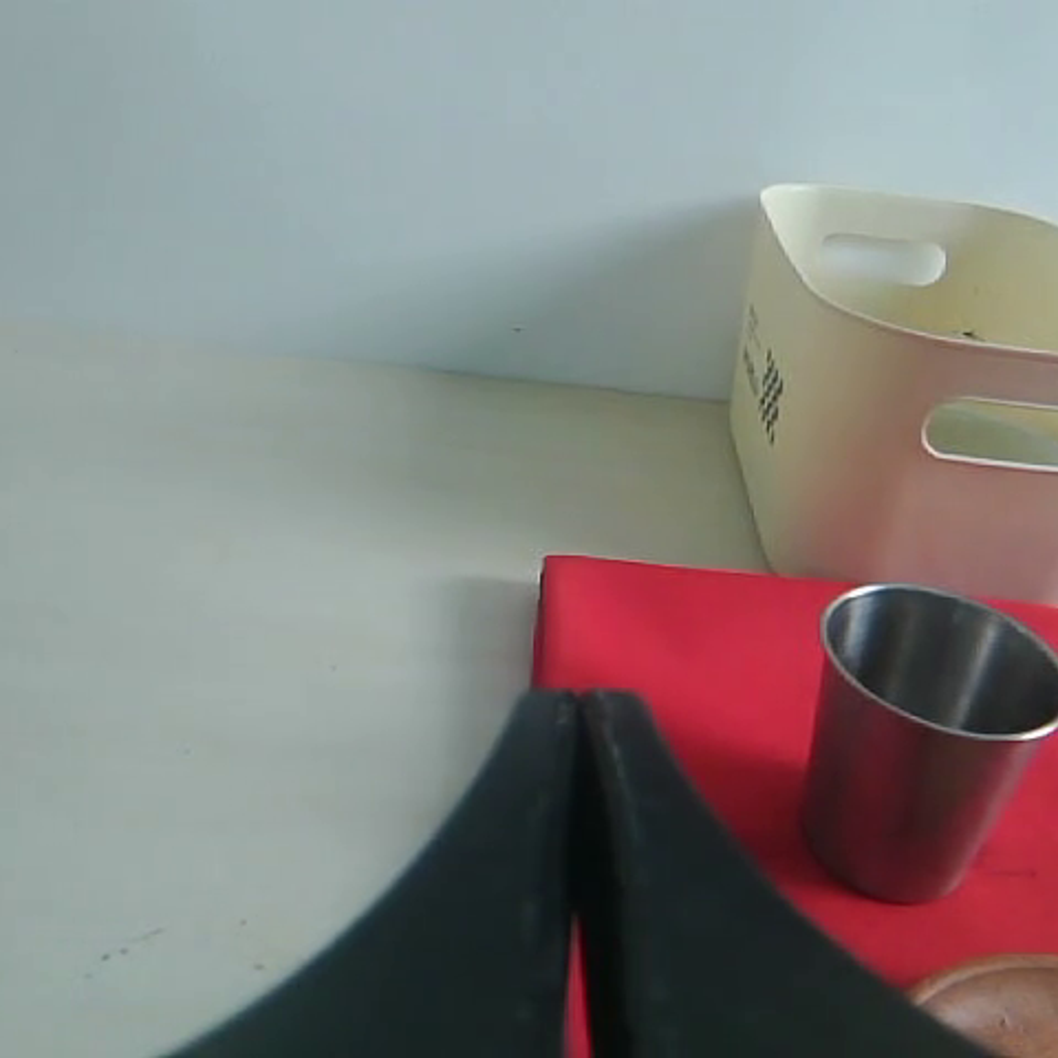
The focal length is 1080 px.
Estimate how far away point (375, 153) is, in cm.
61.7
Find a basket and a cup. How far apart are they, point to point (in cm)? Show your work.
Basket: at (966, 391), depth ≈ 43.5 cm
Cup: at (942, 695), depth ≈ 36.0 cm
Difference across the image ≈ 11.2 cm
Depth difference = 43.5 - 36.0 = 7.5 cm
Straight-line distance = sqrt(difference across the image^2 + depth difference^2) = sqrt(11.2^2 + 7.5^2) = 13.5 cm
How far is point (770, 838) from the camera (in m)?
0.360
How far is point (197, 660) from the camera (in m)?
0.424
